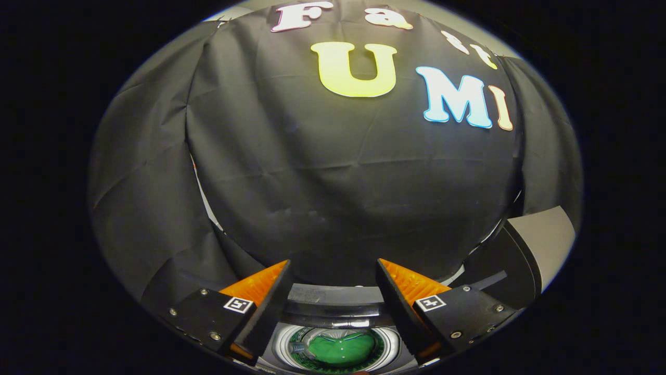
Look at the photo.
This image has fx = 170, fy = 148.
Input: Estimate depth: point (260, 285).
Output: 9.7 centimetres.
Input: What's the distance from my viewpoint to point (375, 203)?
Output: 64.5 centimetres.
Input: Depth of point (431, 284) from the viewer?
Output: 9.2 centimetres.
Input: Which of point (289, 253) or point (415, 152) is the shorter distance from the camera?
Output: Point (415, 152).
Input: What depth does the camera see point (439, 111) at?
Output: 50.6 centimetres.
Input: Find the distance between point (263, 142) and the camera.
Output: 49.6 centimetres.
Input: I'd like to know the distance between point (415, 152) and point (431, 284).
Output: 59.2 centimetres.
